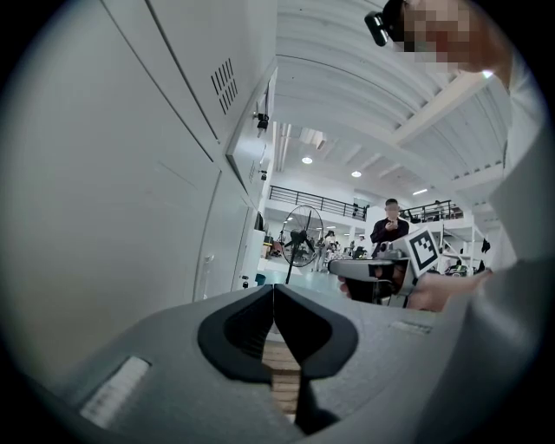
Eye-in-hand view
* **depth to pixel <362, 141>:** 1339 millimeters.
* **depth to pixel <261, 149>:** 470 millimeters.
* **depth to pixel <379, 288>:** 181 millimeters.
